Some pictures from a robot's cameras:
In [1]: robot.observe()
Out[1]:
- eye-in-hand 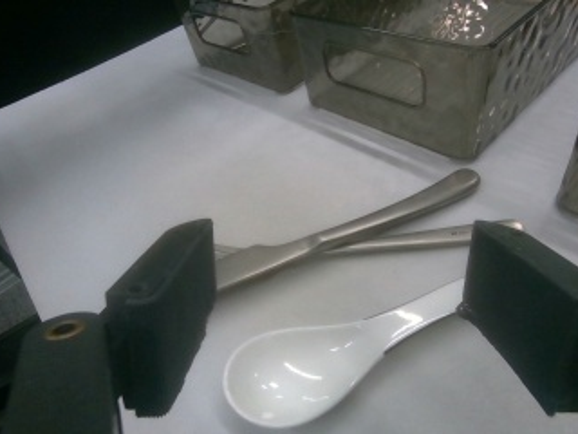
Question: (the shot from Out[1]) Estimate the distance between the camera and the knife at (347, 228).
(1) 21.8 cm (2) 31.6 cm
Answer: (1) 21.8 cm

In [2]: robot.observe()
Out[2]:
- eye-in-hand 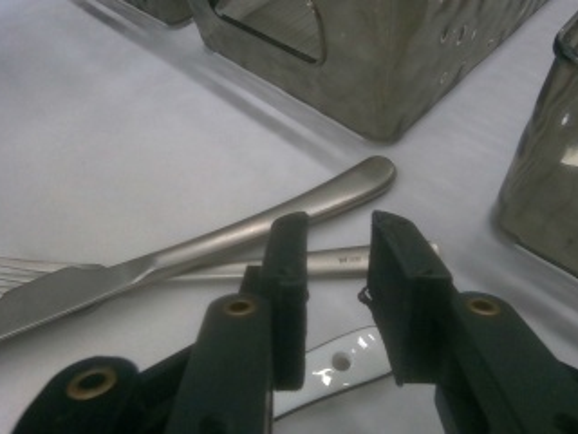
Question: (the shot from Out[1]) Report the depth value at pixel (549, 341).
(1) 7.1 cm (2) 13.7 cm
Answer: (1) 7.1 cm

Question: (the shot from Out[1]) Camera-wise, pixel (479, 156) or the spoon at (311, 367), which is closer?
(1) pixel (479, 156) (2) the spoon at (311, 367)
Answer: (2) the spoon at (311, 367)

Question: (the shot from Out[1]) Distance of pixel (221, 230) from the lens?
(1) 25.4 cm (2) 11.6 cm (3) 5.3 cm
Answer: (1) 25.4 cm

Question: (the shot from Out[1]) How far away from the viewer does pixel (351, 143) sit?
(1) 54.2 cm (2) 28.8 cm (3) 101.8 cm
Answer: (2) 28.8 cm

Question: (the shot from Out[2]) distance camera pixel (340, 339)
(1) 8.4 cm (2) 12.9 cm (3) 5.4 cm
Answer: (2) 12.9 cm

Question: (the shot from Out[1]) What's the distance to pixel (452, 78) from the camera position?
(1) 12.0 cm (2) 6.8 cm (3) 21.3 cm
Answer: (3) 21.3 cm

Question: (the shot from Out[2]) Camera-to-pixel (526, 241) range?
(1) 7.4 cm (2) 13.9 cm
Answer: (2) 13.9 cm

